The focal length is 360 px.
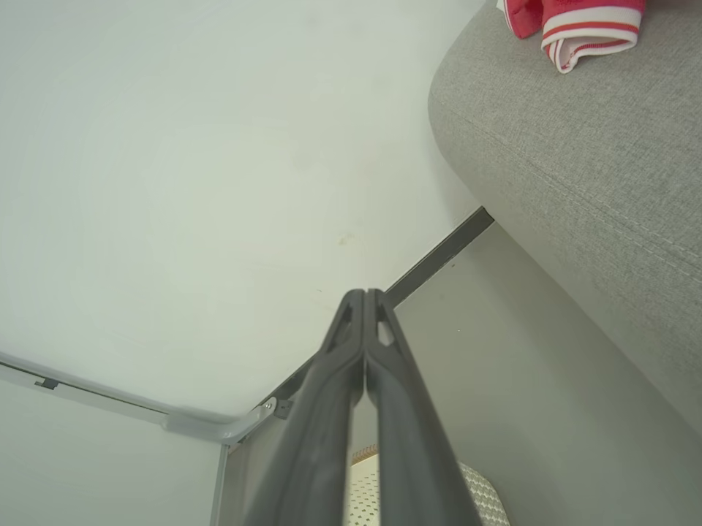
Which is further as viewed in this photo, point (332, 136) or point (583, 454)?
point (332, 136)

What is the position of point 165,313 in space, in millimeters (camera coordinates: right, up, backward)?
(-374, -102, -751)

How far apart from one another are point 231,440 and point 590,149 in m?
1.011

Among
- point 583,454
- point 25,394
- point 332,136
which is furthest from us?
point 25,394

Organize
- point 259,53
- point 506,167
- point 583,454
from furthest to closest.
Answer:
point 259,53 → point 583,454 → point 506,167

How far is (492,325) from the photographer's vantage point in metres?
0.596

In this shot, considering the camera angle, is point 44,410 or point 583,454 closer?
point 583,454

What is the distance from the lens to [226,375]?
2.887 ft

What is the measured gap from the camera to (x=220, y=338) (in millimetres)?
806

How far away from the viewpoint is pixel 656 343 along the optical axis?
18.9 cm

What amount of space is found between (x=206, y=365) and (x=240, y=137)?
21.31 inches

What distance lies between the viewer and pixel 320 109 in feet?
1.831

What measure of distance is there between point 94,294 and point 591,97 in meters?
0.816

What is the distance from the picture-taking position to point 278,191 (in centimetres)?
62.6

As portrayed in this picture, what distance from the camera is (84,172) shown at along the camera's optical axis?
57.6cm

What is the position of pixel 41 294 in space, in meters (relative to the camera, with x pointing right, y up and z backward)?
(-0.573, -0.058, -0.690)

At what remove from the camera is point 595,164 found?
0.206 metres

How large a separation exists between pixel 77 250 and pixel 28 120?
216 millimetres

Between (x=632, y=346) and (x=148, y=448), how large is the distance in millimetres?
972

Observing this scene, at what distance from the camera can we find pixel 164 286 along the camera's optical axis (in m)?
0.713

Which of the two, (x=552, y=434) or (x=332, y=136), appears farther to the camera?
(x=332, y=136)

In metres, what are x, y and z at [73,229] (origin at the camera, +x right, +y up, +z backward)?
(-0.459, 0.055, -0.627)

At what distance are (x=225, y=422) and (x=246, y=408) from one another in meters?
0.085
